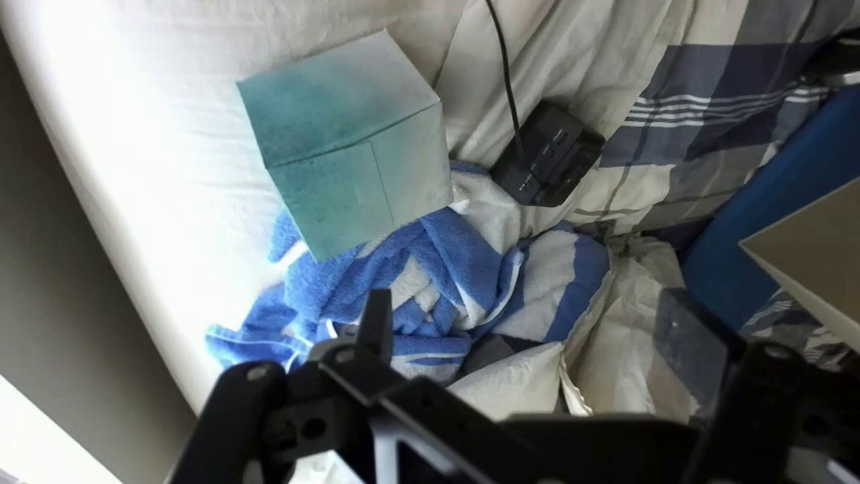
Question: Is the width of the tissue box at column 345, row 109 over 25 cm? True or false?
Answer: false

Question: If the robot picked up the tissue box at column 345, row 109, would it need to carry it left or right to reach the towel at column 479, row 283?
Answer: right

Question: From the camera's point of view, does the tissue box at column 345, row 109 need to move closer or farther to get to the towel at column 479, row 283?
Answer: farther

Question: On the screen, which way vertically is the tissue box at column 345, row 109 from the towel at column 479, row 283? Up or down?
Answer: up

